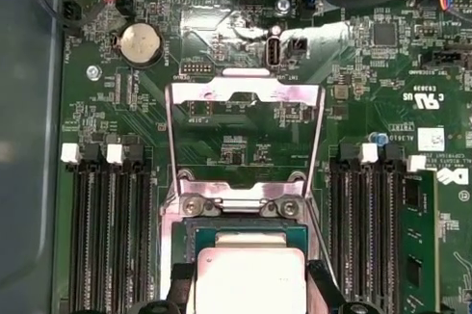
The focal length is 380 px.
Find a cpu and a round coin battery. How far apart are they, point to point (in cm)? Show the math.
Cpu: at (249, 295), depth ≈ 14.7 cm
Round coin battery: at (142, 43), depth ≈ 18.7 cm
Offset in the image plane ≈ 11.6 cm
Depth offset = 18.7 − 14.7 = 4.0 cm
Total distance = √(offset in the image plane² + depth offset²) = √(11.6² + 4.0²) = 12.3 cm
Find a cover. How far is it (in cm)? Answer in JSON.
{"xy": [244, 90], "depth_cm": 14.6}
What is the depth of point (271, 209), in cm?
16.9
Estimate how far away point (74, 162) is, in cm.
17.3
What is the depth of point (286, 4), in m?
0.19
